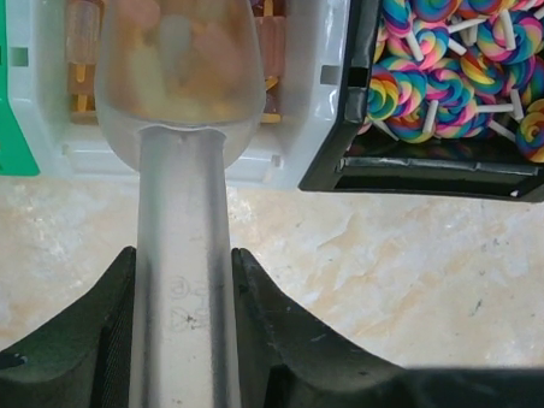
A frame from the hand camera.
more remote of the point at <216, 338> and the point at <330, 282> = point at <330, 282>
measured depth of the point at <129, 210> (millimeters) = 273
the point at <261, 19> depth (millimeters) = 230
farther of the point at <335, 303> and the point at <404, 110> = point at <335, 303>
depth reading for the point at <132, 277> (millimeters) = 118
